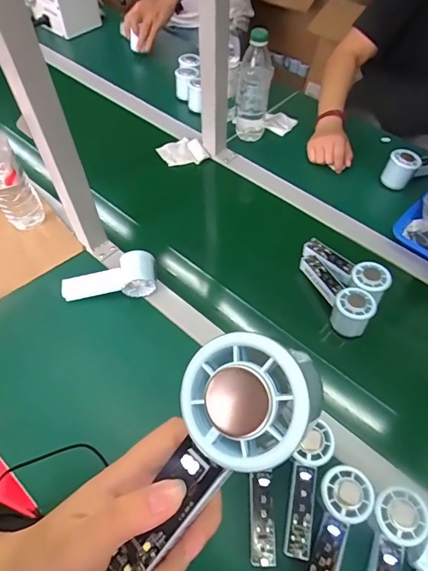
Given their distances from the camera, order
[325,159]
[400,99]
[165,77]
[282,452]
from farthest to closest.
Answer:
[165,77], [400,99], [325,159], [282,452]

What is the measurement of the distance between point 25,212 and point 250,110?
1.571 ft

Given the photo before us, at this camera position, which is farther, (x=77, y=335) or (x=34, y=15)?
(x=34, y=15)

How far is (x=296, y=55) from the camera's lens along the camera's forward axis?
1706mm

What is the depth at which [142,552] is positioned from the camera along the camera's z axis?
192mm

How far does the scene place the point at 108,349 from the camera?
0.640m

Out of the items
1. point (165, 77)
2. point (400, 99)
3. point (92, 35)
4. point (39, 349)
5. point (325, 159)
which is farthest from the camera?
point (165, 77)

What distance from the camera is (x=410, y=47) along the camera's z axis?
0.961 m

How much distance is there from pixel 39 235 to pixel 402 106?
978 millimetres

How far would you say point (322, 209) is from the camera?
0.812 m

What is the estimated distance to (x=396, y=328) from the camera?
2.415 feet

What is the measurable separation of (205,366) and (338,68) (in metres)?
0.905

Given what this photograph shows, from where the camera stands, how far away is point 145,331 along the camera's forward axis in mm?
649

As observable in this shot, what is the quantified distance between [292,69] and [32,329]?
166.4 cm

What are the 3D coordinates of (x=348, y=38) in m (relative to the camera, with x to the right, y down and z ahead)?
(0.309, -0.566, 0.910)

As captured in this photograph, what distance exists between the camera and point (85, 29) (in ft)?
3.836

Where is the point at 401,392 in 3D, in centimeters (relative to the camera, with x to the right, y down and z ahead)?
(34.3, 19.7, 72.7)

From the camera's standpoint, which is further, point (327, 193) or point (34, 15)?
point (34, 15)

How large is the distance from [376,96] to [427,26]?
0.634 ft

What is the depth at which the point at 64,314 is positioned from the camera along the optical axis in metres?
0.631

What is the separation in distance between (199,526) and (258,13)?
1954mm

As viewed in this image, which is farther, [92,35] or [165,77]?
[165,77]

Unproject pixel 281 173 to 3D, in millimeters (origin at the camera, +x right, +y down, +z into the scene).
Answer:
(147, -241, 856)
